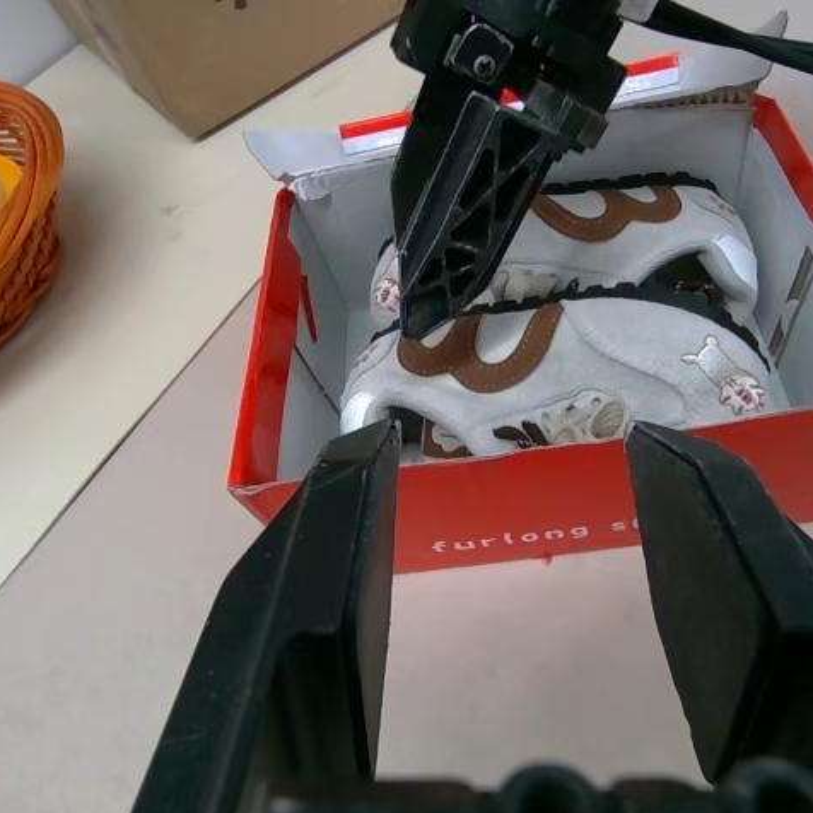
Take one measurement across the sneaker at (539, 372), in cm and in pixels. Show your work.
Physical size ~ 14.2 cm
Edges: (341, 402), (755, 341)
Size in pixels = sqrt((755 - 341)**2 + (402 - 341)**2) = 418 px
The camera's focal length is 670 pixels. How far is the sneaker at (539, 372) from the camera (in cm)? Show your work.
Depth = focal length * physical size / size in pixels = 670 * 14.2 / 418 = 22.8 cm
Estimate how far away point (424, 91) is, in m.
0.18
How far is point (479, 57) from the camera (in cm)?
16.6
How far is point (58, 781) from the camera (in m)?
0.24
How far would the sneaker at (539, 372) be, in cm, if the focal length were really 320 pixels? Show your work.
Depth = focal length * physical size / size in pixels = 320 * 14.2 / 418 = 10.9 cm
